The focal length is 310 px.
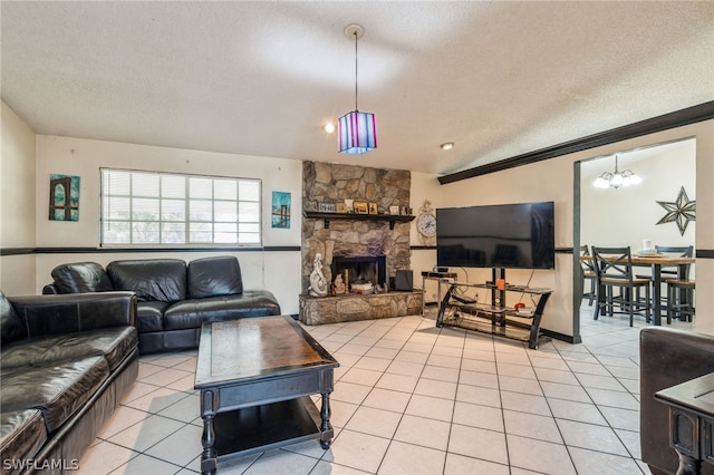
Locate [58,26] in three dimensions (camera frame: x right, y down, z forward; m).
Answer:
(-1.85, -1.31, 1.93)

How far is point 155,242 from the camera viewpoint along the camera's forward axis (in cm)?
388

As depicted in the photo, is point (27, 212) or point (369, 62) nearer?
point (369, 62)

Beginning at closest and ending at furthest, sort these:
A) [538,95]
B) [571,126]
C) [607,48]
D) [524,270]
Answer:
1. [607,48]
2. [538,95]
3. [571,126]
4. [524,270]

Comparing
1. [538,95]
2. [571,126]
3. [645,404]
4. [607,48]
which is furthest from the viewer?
[571,126]

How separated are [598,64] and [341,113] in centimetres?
206

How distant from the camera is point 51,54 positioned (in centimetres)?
217

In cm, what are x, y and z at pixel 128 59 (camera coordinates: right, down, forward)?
(-164, -128, 223)

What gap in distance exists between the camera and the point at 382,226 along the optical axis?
496cm

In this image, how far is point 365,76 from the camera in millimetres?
2441

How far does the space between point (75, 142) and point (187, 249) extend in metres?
1.67

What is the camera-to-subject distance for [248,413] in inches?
73.1

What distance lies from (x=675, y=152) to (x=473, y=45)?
544 centimetres

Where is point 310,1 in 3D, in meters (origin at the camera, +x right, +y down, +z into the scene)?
(-0.26, -1.31, 1.73)

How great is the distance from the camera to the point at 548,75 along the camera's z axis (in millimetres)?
2434

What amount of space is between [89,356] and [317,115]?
8.51 ft

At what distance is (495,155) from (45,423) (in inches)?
191

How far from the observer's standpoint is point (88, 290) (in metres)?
2.83

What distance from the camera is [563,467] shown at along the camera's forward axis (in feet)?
5.00

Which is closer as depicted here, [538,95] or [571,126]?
[538,95]

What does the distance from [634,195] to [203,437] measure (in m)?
7.26

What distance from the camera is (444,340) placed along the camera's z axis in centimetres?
349
